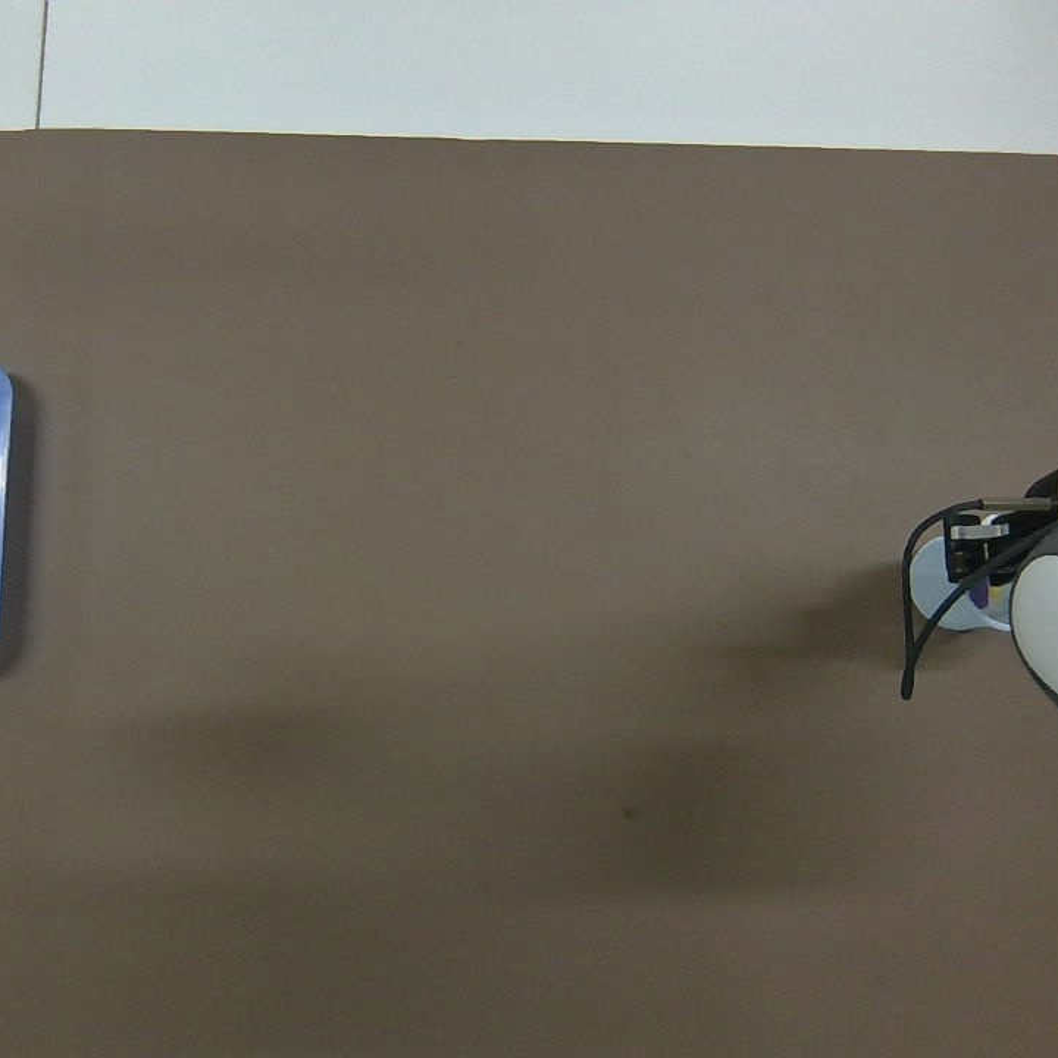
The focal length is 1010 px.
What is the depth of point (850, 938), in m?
0.84
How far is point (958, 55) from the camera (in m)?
0.96
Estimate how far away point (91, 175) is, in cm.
92.5
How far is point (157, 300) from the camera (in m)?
0.91
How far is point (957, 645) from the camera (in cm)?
87.0
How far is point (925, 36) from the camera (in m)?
0.96
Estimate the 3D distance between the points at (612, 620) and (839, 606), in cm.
20.1
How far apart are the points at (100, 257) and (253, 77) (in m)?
0.22
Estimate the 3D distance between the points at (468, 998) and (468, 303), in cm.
59.8
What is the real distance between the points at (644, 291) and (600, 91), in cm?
19.6
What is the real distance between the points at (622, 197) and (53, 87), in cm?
53.9
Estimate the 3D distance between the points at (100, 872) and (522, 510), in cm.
46.8
